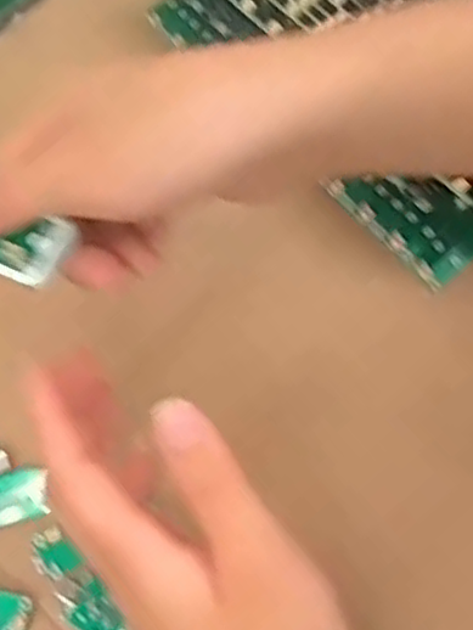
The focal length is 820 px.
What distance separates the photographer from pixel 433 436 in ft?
1.169

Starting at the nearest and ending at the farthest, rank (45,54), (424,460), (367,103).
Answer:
1. (367,103)
2. (424,460)
3. (45,54)

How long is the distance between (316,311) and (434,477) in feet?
0.275

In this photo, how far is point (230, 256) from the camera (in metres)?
0.370

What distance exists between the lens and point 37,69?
41.4cm

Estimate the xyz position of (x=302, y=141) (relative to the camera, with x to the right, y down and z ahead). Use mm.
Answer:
(19, -51, 241)

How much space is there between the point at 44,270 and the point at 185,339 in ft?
0.401

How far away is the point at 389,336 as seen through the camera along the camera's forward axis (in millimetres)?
366

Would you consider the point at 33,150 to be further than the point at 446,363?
No

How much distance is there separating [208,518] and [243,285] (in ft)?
0.490

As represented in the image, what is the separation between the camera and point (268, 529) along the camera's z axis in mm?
241

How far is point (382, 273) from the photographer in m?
0.370

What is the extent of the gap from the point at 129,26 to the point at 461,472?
26.5 cm

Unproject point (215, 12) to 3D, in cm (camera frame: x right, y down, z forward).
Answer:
(-1.0, -14.7, 39.4)

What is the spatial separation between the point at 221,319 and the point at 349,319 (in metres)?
0.056

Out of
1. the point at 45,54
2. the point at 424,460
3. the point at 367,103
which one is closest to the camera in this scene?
the point at 367,103

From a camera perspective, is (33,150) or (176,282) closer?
(33,150)

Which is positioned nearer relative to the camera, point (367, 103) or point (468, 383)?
point (367, 103)

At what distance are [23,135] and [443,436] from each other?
0.212 m

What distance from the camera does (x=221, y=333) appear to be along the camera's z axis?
14.46 inches

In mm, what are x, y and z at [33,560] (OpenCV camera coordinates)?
(-80, 96, 324)

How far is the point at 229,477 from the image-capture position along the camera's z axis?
0.794ft

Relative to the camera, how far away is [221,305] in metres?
0.368
